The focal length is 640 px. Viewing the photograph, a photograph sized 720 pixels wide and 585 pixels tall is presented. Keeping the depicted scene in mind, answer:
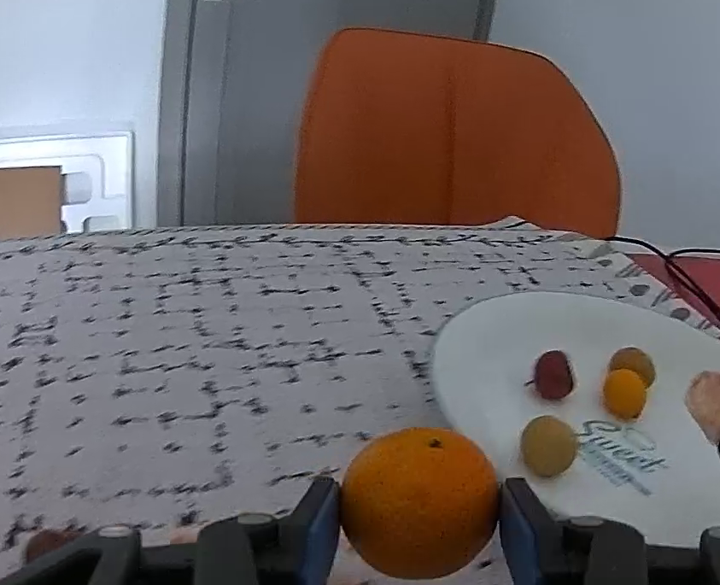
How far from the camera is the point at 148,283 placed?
400mm

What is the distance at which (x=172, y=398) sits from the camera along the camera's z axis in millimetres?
289

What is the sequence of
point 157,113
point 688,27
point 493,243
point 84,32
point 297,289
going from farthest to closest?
1. point 157,113
2. point 84,32
3. point 688,27
4. point 493,243
5. point 297,289

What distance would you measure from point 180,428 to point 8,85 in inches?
59.58

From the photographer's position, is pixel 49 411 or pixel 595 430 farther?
pixel 595 430

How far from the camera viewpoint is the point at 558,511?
24.6 cm

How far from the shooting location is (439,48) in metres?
0.82

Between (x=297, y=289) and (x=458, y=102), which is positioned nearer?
(x=297, y=289)

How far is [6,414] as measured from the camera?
0.26 m

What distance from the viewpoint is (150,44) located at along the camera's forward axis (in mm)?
1471

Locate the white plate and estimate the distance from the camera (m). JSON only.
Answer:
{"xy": [678, 498], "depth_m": 0.257}

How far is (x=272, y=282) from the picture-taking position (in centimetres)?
41.0

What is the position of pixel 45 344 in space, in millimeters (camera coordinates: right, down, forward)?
(-174, 26, 321)

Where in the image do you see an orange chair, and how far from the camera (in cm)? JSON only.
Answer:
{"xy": [456, 129], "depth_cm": 82.8}

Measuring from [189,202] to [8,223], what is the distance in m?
0.50

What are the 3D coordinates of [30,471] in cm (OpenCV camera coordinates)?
(-13.9, 7.1, 23.2)

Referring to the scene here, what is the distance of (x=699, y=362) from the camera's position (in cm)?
33.0

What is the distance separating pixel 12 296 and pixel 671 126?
112.2 centimetres

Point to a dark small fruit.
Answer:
[48,545]

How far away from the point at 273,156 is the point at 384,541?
1.63m
